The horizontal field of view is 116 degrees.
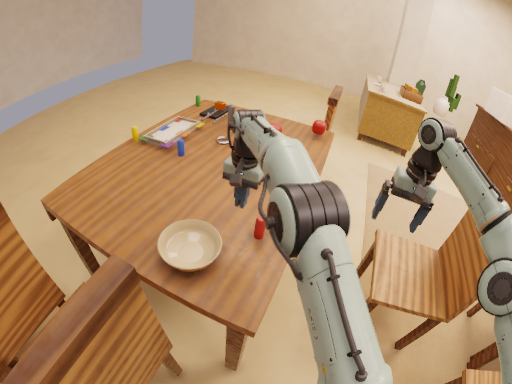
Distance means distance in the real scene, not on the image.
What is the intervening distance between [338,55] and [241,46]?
245.8 cm

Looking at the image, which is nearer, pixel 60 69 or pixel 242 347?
pixel 242 347

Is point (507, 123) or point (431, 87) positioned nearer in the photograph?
point (507, 123)

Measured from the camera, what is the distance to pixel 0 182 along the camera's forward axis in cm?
177.6

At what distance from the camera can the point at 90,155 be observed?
2.32m

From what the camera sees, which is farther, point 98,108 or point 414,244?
point 98,108

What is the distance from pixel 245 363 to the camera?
1.07 metres

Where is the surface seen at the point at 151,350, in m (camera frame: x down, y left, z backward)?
(0.452, 0.298, -0.582)

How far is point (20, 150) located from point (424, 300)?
4.24 metres

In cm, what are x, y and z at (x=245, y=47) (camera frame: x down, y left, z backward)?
(-368.9, 26.8, -575.0)

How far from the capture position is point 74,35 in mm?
4531

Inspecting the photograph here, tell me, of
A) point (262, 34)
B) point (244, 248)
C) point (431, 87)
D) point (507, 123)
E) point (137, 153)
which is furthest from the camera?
point (262, 34)

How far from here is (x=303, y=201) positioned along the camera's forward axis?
27.3 cm

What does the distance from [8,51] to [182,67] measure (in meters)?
4.55

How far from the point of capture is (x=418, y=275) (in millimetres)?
1036

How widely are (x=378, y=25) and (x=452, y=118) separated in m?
2.79

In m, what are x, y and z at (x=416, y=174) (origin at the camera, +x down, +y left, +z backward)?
(-0.034, -0.315, -0.429)

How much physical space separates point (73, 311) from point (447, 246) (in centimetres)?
155.3

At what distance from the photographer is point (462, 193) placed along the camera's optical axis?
334 mm

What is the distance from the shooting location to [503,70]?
3.33 m

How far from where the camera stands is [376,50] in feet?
15.14

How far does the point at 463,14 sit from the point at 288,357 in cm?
673.0

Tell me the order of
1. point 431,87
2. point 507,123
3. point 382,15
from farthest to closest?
point 431,87, point 382,15, point 507,123
